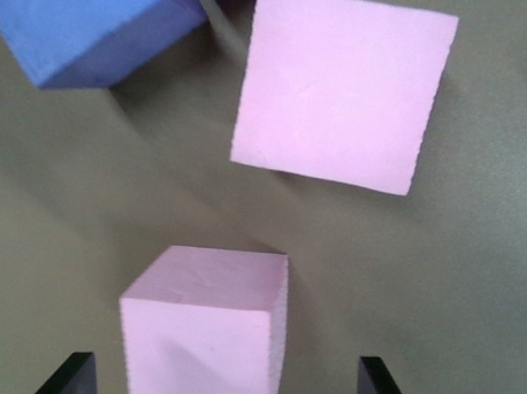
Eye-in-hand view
**Question:** Looking at the picture, what's the actual width of the pink block @ 345,70?
A) 3 cm B) 6 cm
**Answer:** B

**Question:** Estimate the camera's range to the pink block @ 345,70.
A) 48 cm B) 8 cm C) 27 cm D) 15 cm
**Answer:** D

